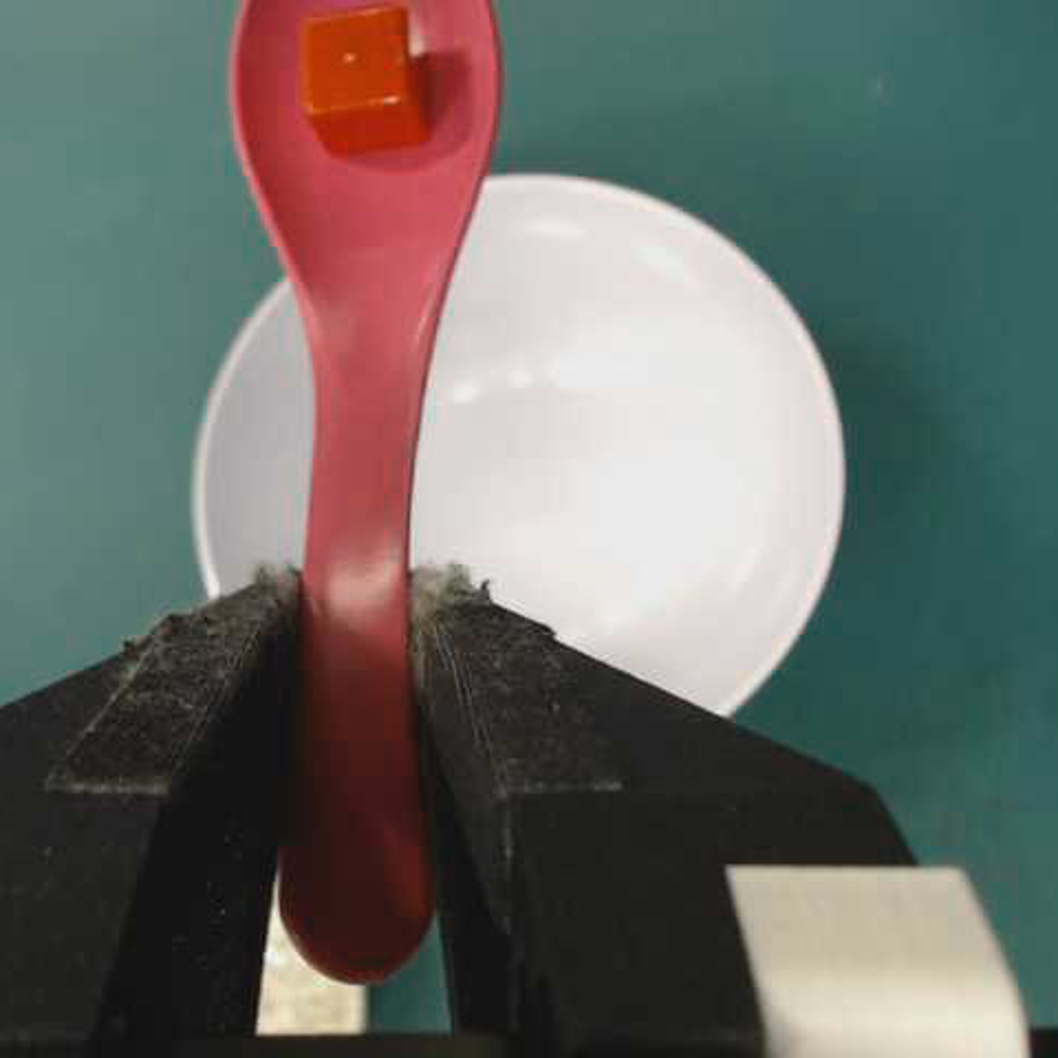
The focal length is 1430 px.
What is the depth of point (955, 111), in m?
0.410
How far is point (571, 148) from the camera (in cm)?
42.7
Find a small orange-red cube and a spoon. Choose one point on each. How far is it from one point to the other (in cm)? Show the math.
Small orange-red cube: at (358, 67), depth ≈ 15.5 cm
Spoon: at (362, 333), depth ≈ 15.6 cm
Difference in the image plane ≈ 2.9 cm
Depth difference = 15.6 - 15.5 = 0.1 cm
Total distance = √(difference in the image plane² + depth difference²) = √(2.9² + 0.1²) = 2.9 cm
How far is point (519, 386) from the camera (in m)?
0.395
